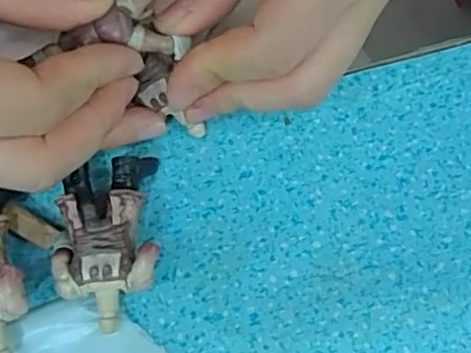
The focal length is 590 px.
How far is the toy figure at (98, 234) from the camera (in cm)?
20.9
